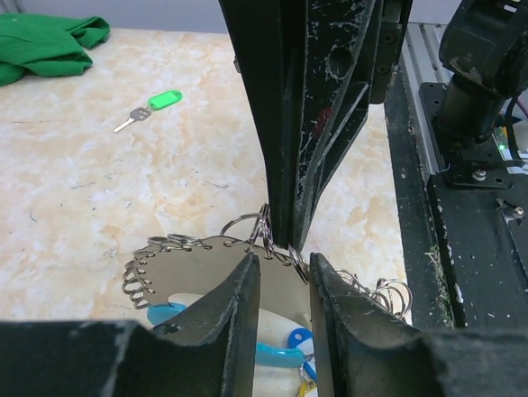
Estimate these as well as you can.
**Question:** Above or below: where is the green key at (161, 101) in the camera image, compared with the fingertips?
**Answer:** Above

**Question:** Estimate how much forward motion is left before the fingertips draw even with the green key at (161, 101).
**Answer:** About 13.1 in

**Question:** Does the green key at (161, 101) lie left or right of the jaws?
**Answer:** Left

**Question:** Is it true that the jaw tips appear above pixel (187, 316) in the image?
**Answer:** Yes

